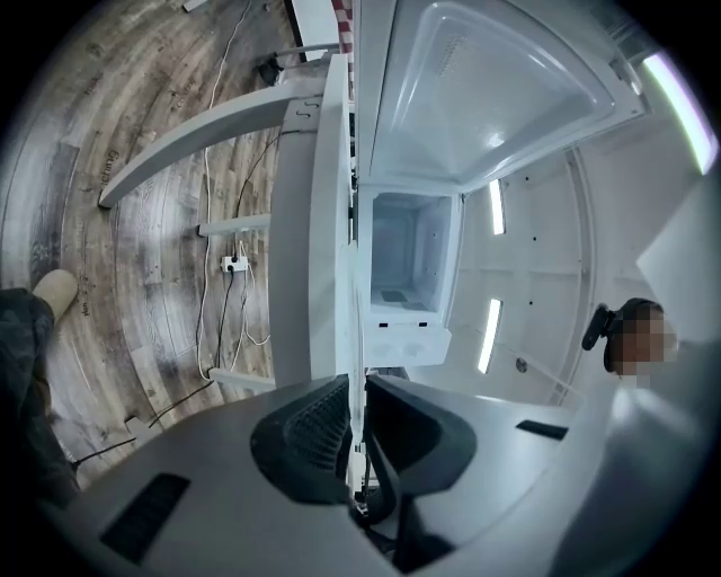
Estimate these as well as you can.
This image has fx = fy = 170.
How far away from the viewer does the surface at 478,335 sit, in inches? 120.7
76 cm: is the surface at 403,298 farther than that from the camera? No
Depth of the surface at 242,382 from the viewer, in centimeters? 61.6
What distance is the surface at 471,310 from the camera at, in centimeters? 345.3
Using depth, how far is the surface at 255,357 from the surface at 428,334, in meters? 1.175
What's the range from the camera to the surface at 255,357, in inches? 40.6
